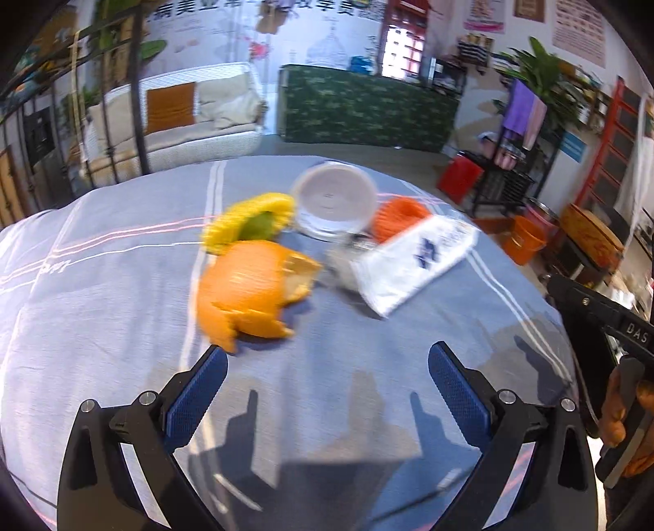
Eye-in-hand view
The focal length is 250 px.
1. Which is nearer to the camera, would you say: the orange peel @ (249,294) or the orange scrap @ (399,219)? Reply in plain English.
Weighing the orange peel @ (249,294) against the orange scrap @ (399,219) for camera distance, the nearer is the orange peel.
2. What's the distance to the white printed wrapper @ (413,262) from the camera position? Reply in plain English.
In this image, the depth of the white printed wrapper @ (413,262) is roughly 22.7 cm.
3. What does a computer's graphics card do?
It processes and produces the images shown on the screen.
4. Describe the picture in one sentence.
Two gripper jaws with blue pads reach over a cloth-covered table holding peels, a white round item and a white wrapper, with a sofa and plants in the room behind.
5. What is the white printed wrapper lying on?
It is lying on the grey-blue tablecloth.
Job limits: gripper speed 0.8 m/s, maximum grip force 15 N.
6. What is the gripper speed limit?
0.8 m/s
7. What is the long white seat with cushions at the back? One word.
Sofa
